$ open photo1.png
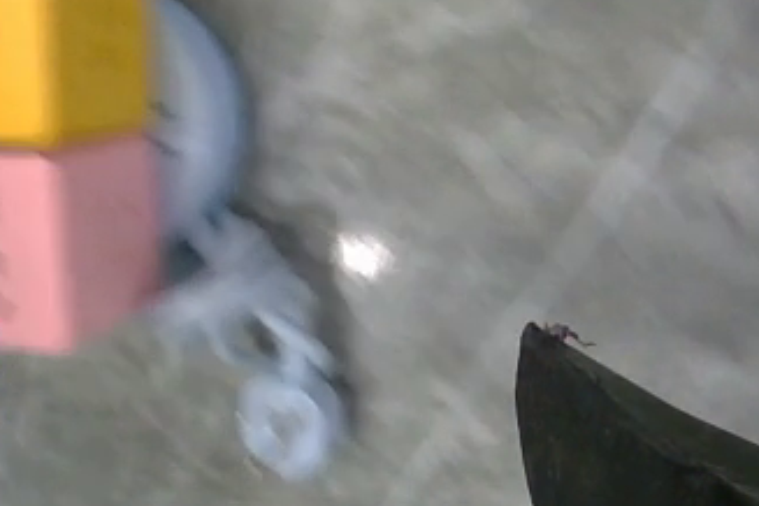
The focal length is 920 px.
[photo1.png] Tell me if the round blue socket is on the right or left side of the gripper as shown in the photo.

Left.

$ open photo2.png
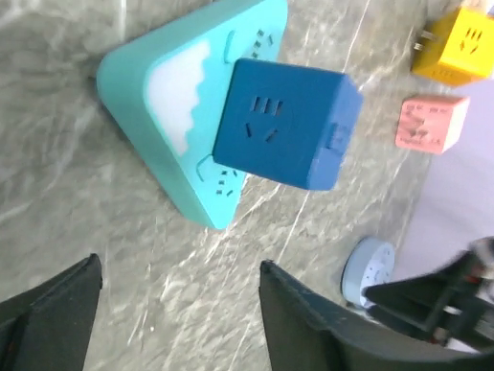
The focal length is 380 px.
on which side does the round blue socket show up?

Right.

